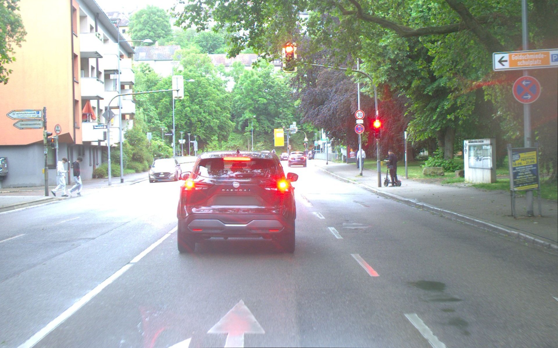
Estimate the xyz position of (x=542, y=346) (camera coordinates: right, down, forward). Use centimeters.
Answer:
(215, 142, 809)

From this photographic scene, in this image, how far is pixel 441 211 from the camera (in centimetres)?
2759

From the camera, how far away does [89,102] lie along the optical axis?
61116 mm

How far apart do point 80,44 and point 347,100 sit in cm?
2555

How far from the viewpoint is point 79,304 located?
403 inches

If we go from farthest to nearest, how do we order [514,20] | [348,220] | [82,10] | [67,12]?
[82,10] → [67,12] → [514,20] → [348,220]

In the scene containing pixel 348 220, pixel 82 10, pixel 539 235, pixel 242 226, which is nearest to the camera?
pixel 242 226

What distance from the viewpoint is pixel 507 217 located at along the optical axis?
22.1 metres

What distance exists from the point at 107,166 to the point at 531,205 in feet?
158

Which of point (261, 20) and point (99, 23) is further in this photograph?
point (99, 23)

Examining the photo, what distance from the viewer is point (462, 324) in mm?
9090

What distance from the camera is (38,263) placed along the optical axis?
14.6 m

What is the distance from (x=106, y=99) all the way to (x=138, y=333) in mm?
62778

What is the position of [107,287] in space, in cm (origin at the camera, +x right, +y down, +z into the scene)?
(-194, 134, 1140)

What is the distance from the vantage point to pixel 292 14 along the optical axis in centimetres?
3621

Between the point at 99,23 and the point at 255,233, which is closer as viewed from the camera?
the point at 255,233

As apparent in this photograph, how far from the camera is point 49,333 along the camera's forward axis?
28.0 ft

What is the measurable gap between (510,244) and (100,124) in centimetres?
4725

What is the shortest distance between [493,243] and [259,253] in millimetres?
4466

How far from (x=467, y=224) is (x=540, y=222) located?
7.26 feet

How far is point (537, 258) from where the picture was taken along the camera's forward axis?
49.4 feet

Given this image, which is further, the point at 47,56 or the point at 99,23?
the point at 99,23

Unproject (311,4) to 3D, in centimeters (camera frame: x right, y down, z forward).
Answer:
(121, -574, 3467)
